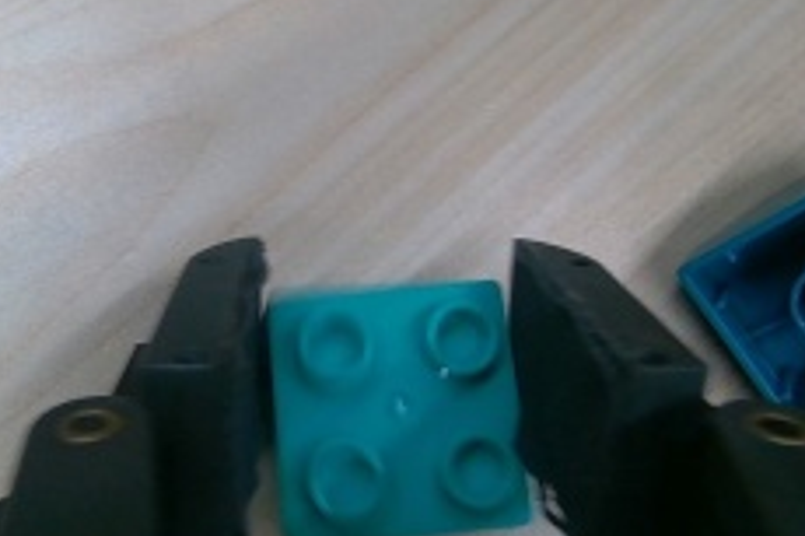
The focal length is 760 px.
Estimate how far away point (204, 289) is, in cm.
8.5
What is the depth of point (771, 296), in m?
0.114
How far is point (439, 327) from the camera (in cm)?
9.1
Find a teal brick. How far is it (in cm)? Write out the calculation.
Location: (393, 415)
Opposite edges: (279, 425), (516, 408)
Size in the image = √((516 − 279)² + (425 − 408)²) = 238 px
Real size ≈ 2.8 cm
Distance from the camera = focal length × real size ÷ size in the image = 760 × 2.8 ÷ 238 = 8.9 cm
